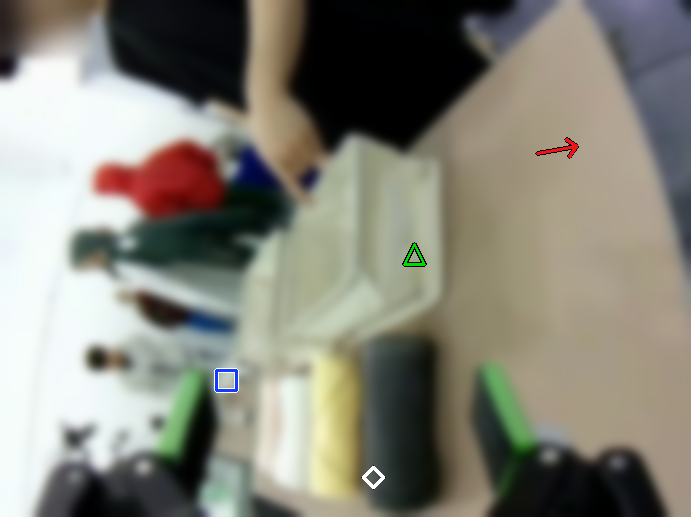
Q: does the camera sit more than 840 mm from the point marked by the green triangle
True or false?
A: False.
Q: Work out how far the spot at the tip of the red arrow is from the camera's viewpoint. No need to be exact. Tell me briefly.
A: 408 mm.
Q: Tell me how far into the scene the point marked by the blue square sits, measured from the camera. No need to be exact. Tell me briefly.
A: 2281 mm.
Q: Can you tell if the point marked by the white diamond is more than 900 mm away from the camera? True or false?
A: False.
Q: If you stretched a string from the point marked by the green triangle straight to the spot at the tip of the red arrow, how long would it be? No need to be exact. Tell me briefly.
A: Roughly 242 mm in a straight line.
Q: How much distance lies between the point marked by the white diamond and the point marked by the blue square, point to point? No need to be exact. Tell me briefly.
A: Straight line: 1956 mm.
